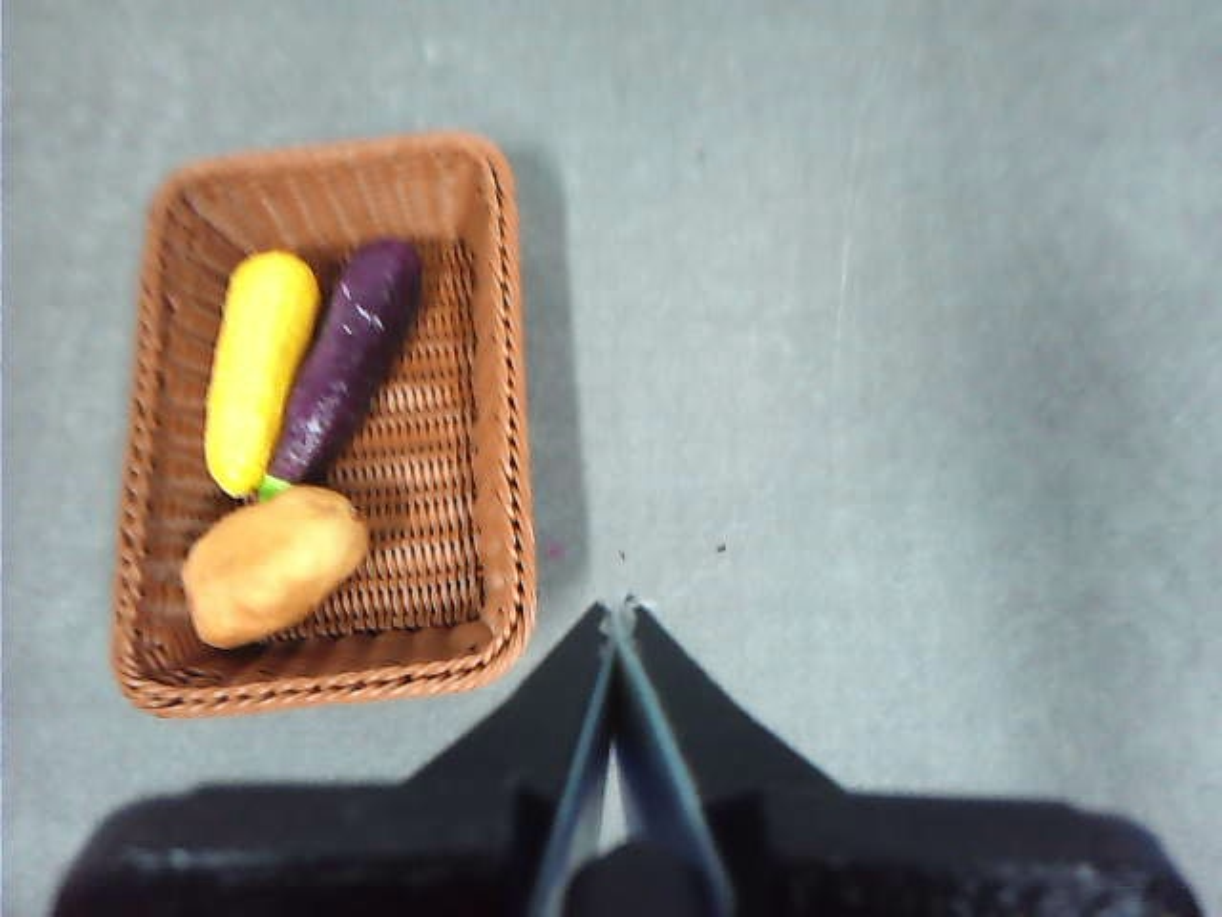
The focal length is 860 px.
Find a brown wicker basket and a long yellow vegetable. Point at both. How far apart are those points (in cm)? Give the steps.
Brown wicker basket: pixel (434, 616), depth ≈ 44.0 cm
Long yellow vegetable: pixel (273, 295), depth ≈ 44.3 cm
Offset across the image ≈ 18.4 cm
Depth offset = 44.3 − 44.0 = 0.3 cm
Distance = √(offset across the image² + depth offset²) = √(18.4² + 0.3²) = 18.4 cm
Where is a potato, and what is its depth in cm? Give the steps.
Location: (270, 562)
Edges: (249, 506), (299, 622)
Span in the image = √((299 − 249)² + (622 − 506)²) = 126 px
Physical span ≈ 5.8 cm
Distance = focal length × physical span / span in the image = 860 × 5.8 / 126 = 39.6 cm
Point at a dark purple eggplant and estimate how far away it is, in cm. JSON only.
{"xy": [375, 297], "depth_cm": 44.0}
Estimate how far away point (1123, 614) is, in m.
0.444
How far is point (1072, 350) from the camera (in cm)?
48.3
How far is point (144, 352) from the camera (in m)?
0.424
